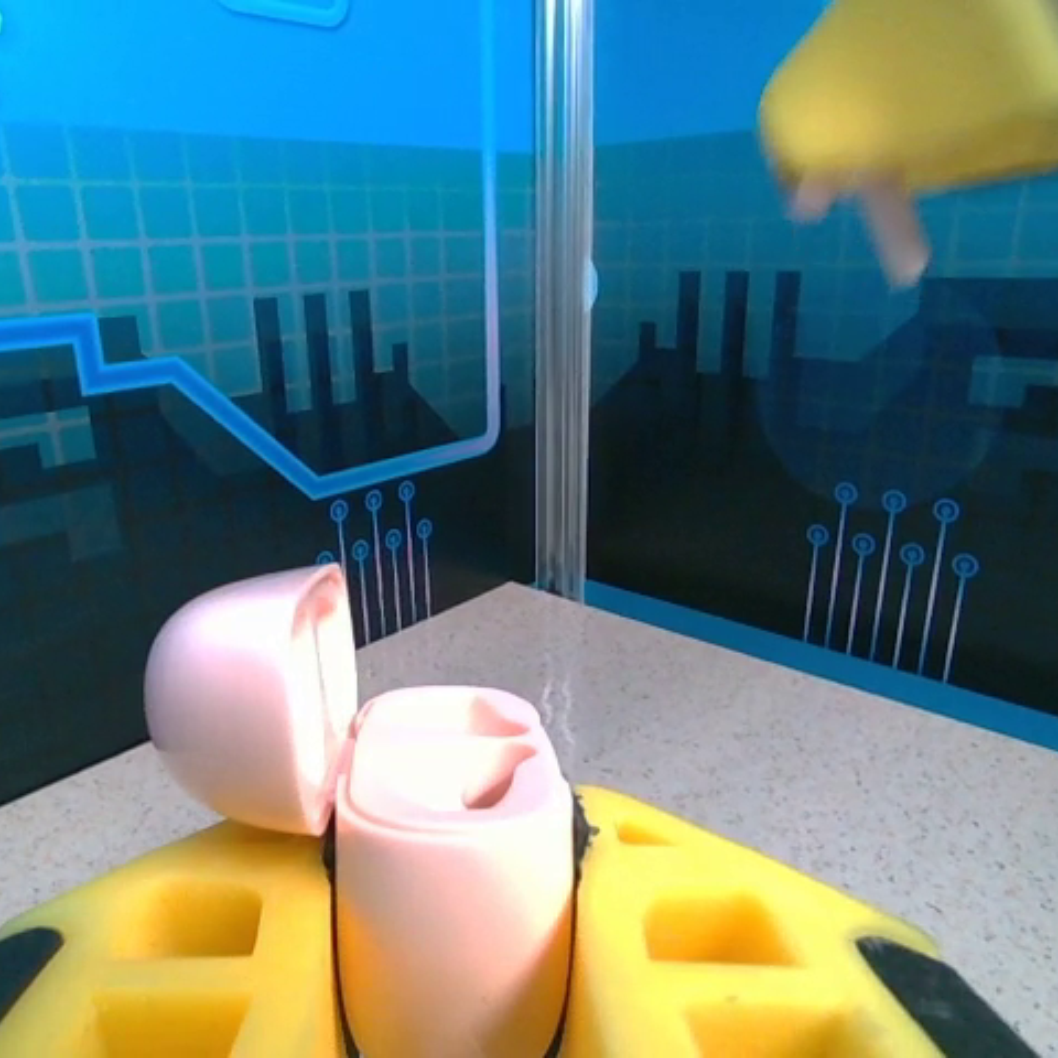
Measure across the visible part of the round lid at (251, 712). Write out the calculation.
Physical span ≈ 2.1 cm
Edge pixels: (251, 580), (251, 823)
Apparent span = 823 - 580 = 243 px
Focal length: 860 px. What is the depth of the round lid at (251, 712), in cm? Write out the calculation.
Depth = focal length · physical span / apparent span = 860 · 2.1 / 243 = 7.4 cm
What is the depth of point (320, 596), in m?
0.09
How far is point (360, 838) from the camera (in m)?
0.07
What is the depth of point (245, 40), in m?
0.56
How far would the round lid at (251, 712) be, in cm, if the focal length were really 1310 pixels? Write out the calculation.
Depth = focal length · physical span / apparent span = 1310 · 2.1 / 243 = 11.3 cm
